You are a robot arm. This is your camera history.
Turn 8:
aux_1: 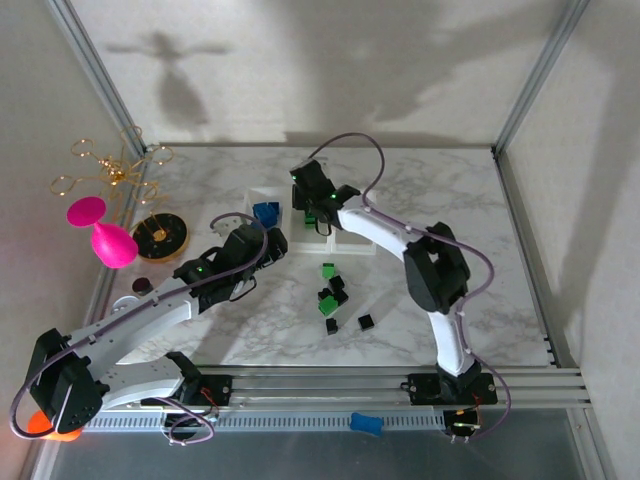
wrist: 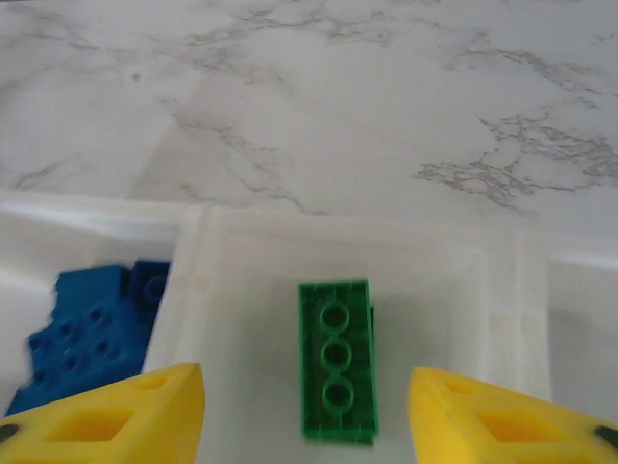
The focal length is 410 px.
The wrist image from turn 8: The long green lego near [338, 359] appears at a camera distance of 17.5 centimeters.
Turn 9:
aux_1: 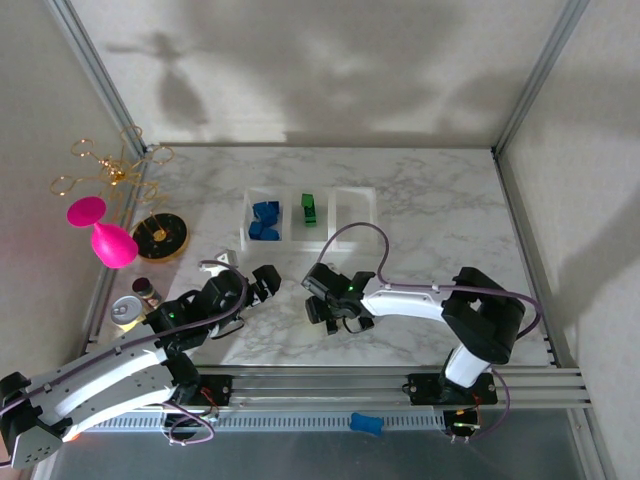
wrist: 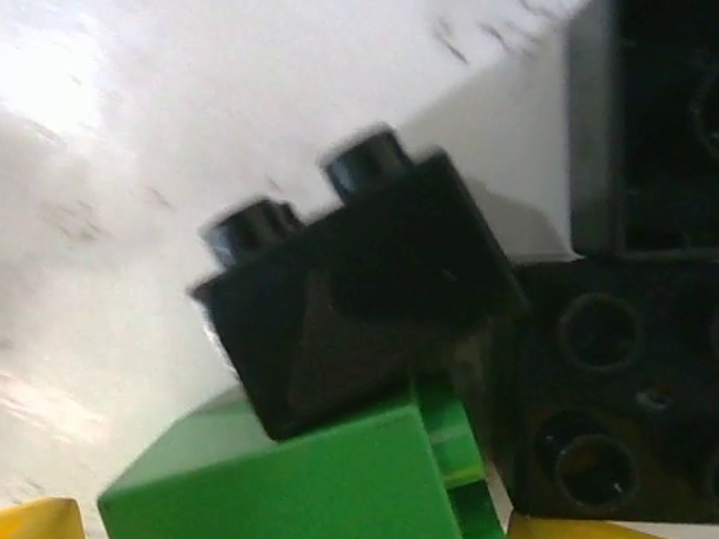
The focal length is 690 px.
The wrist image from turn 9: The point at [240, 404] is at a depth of 9.9 centimeters.
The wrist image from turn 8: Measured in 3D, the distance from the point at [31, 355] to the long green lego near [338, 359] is 14.3 centimeters.
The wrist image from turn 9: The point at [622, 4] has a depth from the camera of 7.6 centimeters.
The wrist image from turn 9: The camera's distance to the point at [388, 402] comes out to 7.5 centimeters.
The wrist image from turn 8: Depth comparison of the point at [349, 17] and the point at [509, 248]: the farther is the point at [349, 17].
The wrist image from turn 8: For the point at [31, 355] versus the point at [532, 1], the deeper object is the point at [532, 1].
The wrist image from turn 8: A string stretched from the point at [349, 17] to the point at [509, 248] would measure 23.1 centimeters.
